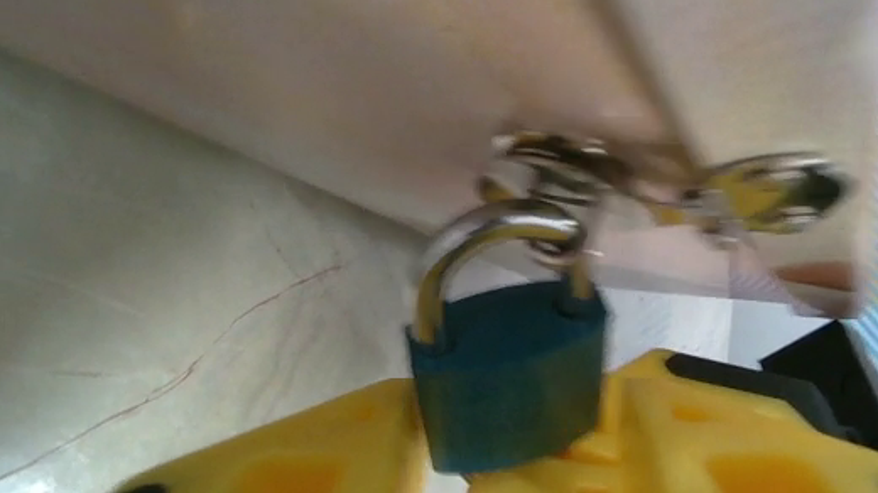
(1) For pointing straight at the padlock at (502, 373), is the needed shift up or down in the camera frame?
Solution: Up, in its own frame.
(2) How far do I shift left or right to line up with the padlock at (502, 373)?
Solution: Estimate: 0.3 centimetres left.
